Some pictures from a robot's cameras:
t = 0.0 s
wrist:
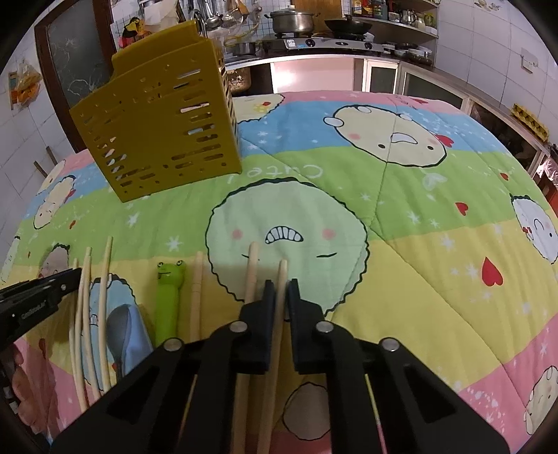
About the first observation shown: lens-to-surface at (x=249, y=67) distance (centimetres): 85
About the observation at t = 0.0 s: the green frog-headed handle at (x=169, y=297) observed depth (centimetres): 12
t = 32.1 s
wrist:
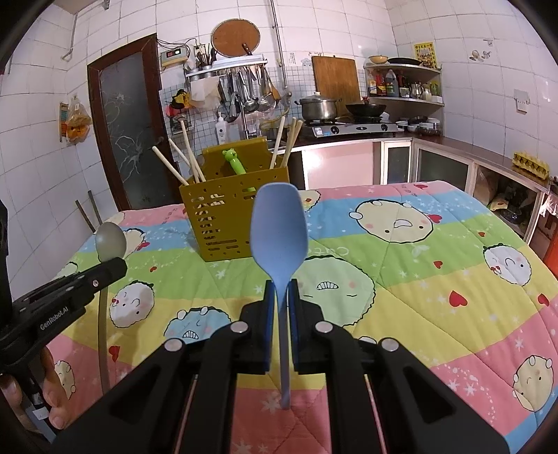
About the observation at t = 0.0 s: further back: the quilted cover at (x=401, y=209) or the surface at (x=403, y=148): surface at (x=403, y=148)
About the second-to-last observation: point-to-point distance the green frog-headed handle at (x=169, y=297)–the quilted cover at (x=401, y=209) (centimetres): 18
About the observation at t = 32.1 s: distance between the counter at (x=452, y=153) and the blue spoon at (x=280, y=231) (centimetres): 146
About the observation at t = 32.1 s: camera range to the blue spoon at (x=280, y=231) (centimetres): 13
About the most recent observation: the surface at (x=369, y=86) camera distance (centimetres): 152
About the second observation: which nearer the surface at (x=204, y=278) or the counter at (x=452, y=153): surface at (x=204, y=278)
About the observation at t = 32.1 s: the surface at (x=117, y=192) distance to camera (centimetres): 141
